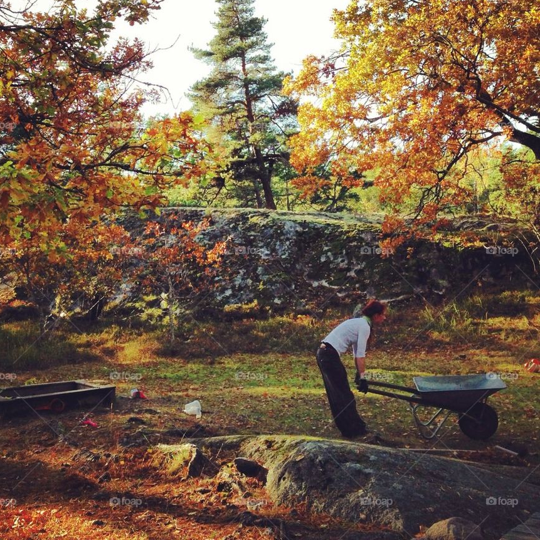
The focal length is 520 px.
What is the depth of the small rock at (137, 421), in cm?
791.8
